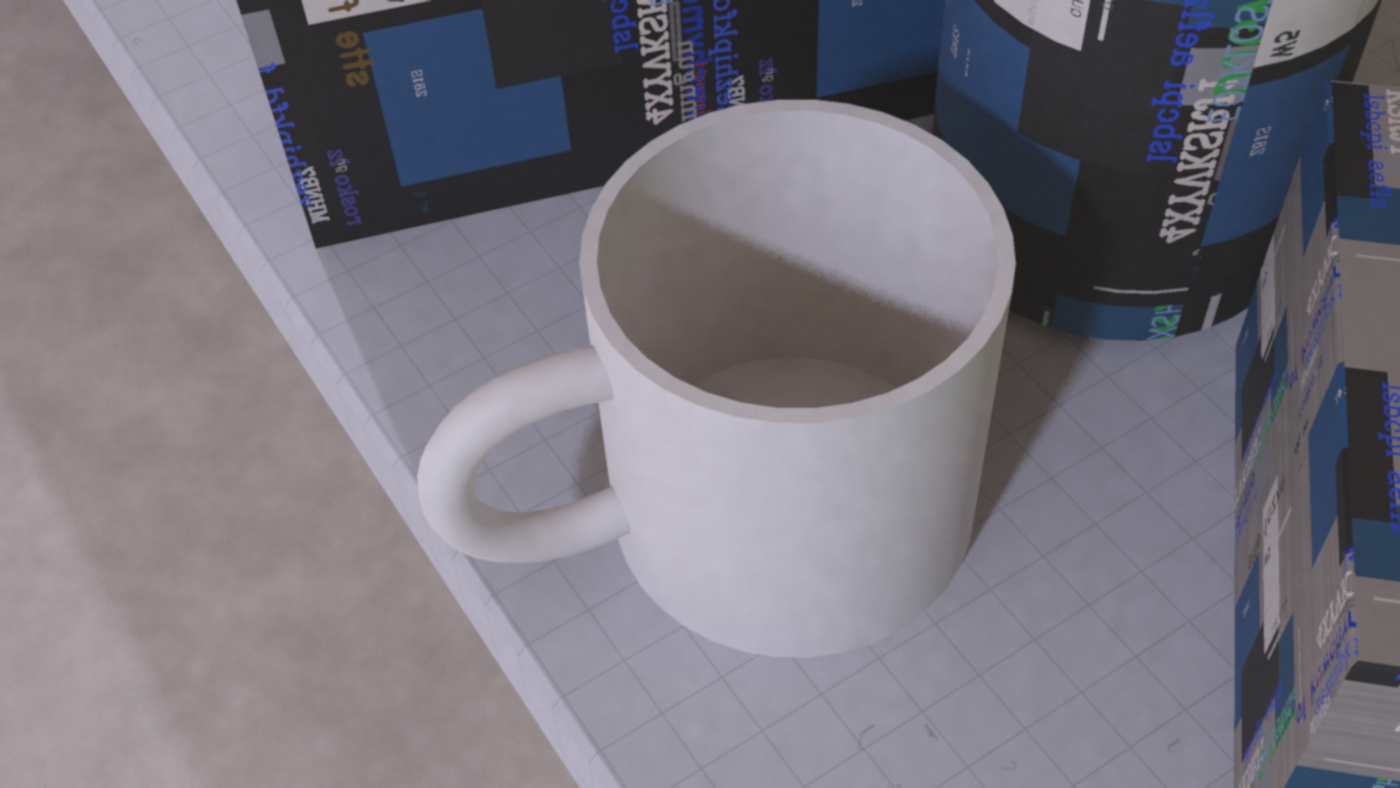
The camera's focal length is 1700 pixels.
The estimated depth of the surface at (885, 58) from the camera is 406mm.
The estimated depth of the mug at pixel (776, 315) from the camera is 364mm.
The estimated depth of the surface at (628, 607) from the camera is 343mm.
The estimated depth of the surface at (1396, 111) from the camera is 308mm.
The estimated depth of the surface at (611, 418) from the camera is 307mm.
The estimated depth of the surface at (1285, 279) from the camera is 329mm.
